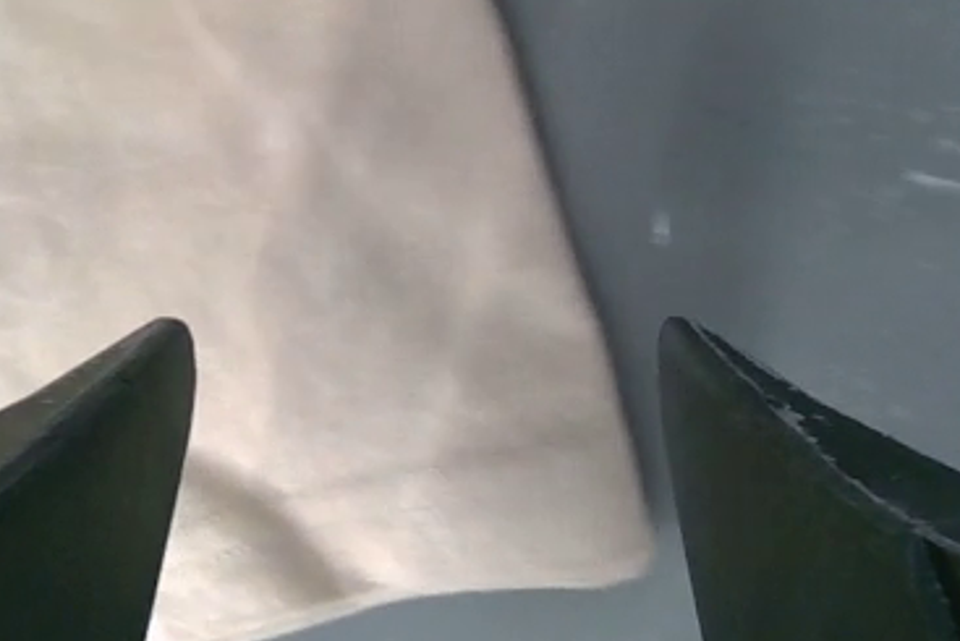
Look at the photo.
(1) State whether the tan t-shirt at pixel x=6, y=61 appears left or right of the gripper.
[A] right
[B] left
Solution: [B]
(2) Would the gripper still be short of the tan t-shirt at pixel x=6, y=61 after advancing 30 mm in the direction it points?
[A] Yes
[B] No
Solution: [A]
